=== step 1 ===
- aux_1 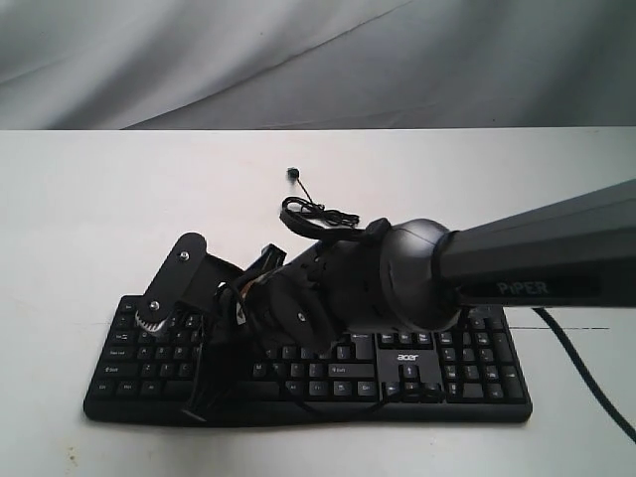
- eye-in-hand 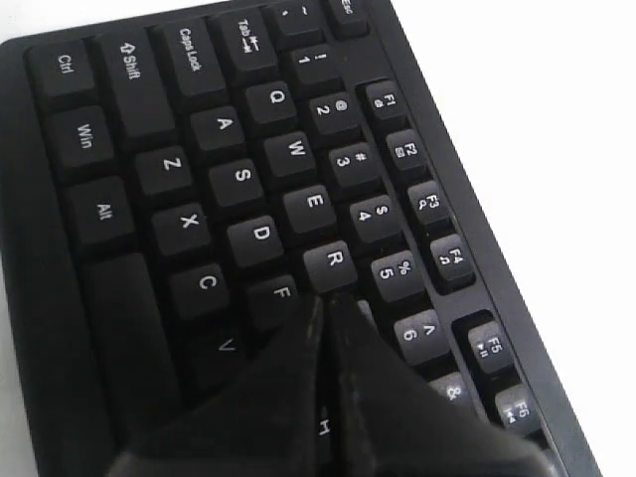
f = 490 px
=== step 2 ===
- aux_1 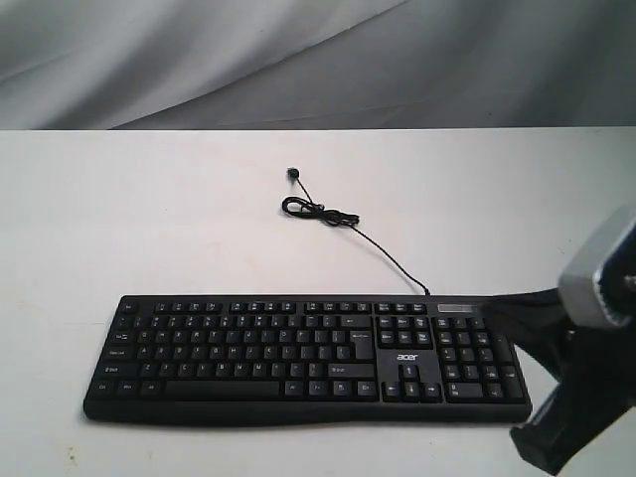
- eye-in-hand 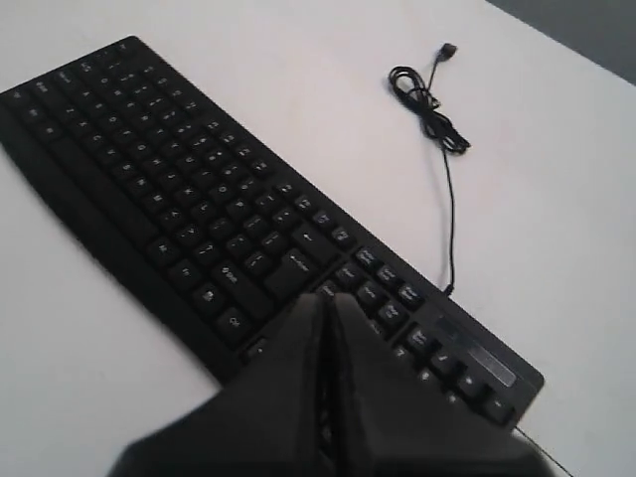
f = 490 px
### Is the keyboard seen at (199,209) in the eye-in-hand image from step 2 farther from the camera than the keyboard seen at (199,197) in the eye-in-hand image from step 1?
yes

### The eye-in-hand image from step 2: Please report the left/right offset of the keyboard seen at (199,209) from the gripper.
left: 81 mm

